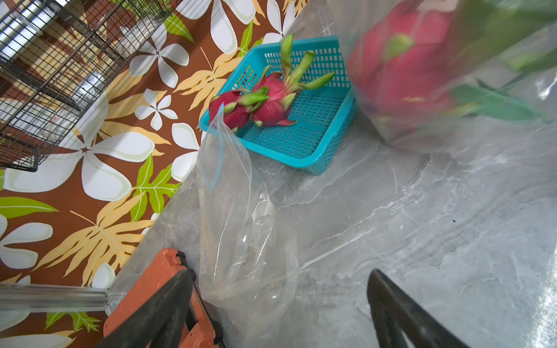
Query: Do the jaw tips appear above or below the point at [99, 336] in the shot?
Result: Above
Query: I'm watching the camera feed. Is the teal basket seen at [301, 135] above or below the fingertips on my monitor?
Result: Above
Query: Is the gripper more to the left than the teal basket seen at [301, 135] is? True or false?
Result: True
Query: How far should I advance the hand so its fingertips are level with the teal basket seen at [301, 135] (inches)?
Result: 14.6 inches
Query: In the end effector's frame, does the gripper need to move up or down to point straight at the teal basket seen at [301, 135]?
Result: Down
